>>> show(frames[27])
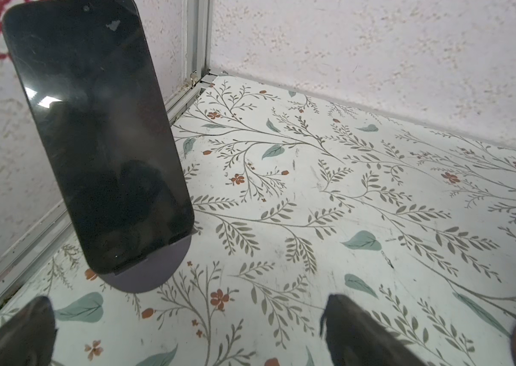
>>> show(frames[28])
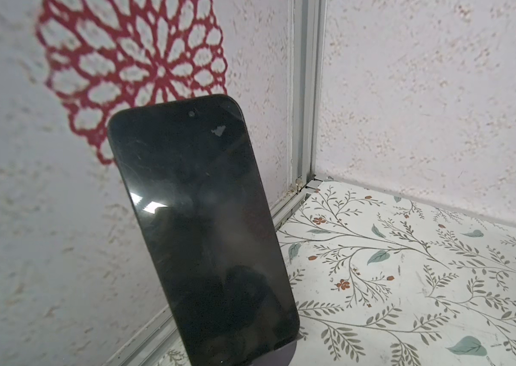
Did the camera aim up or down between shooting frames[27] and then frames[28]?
Up.
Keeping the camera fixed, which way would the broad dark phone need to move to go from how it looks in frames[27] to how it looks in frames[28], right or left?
Right.
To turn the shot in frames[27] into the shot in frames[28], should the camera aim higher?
Yes.
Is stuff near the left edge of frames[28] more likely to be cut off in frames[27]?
Yes.
